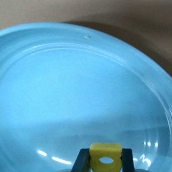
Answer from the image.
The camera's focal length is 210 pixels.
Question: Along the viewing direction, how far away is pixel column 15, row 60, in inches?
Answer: Depth: 6.2in.

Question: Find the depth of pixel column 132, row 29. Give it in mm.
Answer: Roughly 132mm.

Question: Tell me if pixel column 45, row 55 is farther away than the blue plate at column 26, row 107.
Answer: No

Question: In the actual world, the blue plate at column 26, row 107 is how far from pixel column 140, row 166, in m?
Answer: Close to 0.107m.

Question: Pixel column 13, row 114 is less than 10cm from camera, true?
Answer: No

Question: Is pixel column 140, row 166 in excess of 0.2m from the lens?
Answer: No

